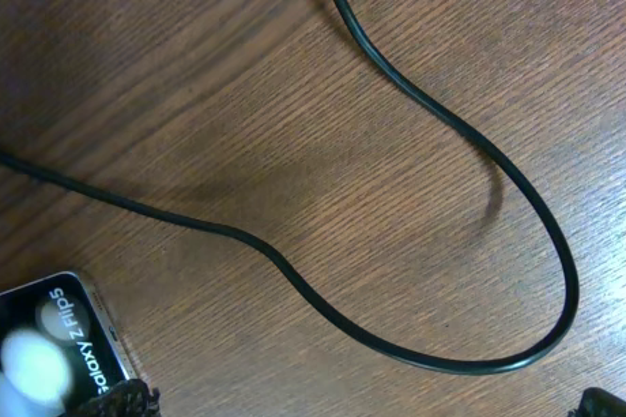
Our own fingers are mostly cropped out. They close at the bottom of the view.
<question>how much distance between gripper fingers and the phone</question>
<answer>205mm</answer>
